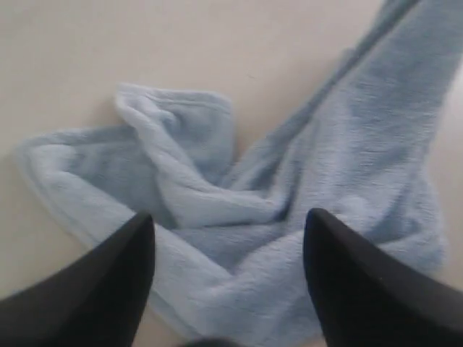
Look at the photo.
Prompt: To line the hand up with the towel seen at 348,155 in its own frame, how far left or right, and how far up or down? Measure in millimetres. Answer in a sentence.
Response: Move the gripper 102 mm to the right and 37 mm down.

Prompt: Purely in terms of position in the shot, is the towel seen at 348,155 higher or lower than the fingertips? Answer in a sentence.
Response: The towel seen at 348,155 is higher in the shot.

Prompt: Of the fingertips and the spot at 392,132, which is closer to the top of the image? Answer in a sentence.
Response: The spot at 392,132 is nearer the top of the image than the fingertips.

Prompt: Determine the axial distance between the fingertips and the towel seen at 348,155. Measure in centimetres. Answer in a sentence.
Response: Counting only the direction the gripper points, the towel seen at 348,155 is ahead of the jaw tips by 19.4 cm.

